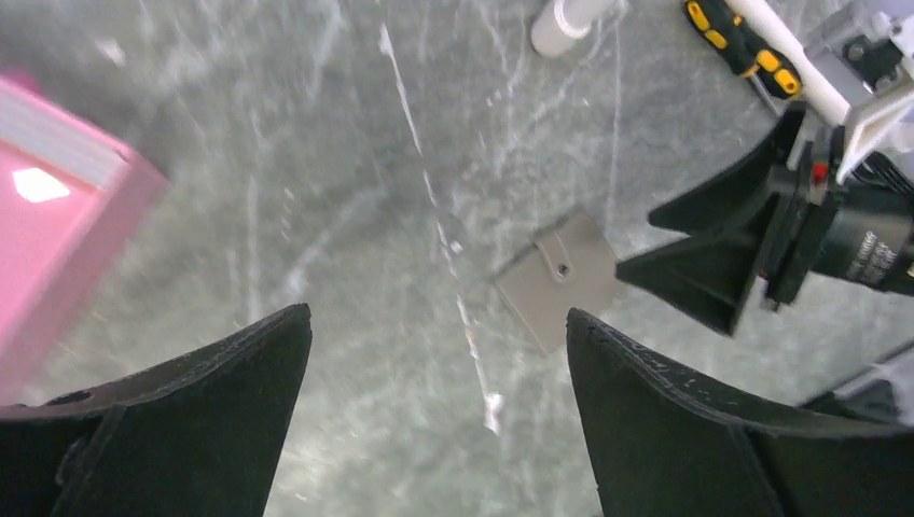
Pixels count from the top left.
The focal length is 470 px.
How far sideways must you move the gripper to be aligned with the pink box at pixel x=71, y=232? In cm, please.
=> 18.1 centimeters left
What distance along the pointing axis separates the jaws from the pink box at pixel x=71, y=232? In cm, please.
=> 6.9 centimeters
